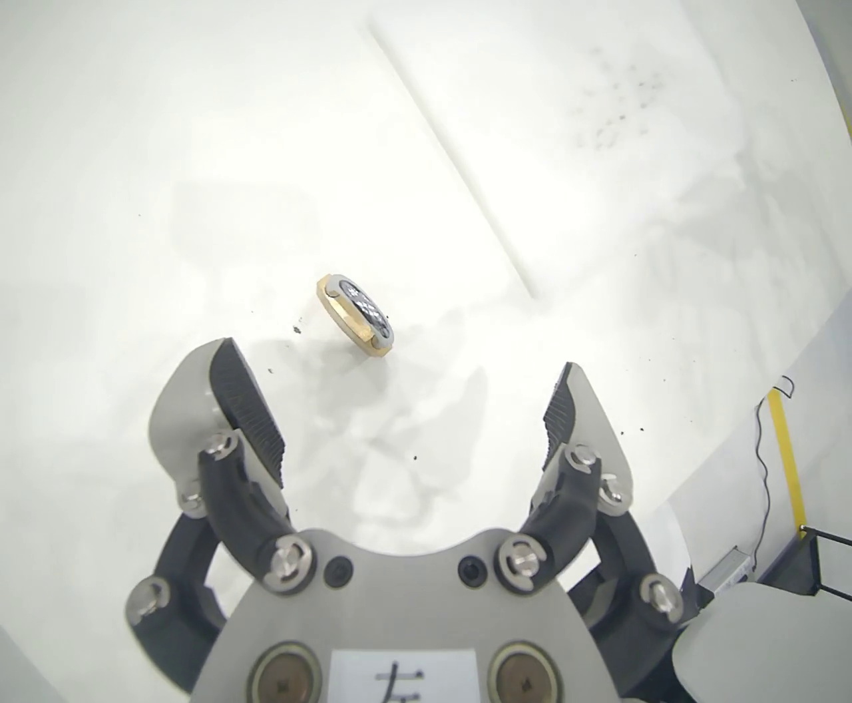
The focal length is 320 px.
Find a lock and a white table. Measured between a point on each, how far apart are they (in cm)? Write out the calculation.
Lock: at (355, 317), depth ≈ 14.9 cm
White table: at (198, 132), depth ≈ 15.4 cm
Difference across the image ≈ 12.6 cm
Depth difference = 15.4 - 14.9 = 0.5 cm
Straight-line distance = √(difference across the image² + depth difference²) = √(12.6² + 0.5²) = 12.6 cm
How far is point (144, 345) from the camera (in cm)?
15.0
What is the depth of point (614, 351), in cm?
23.1
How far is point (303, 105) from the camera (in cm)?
16.8
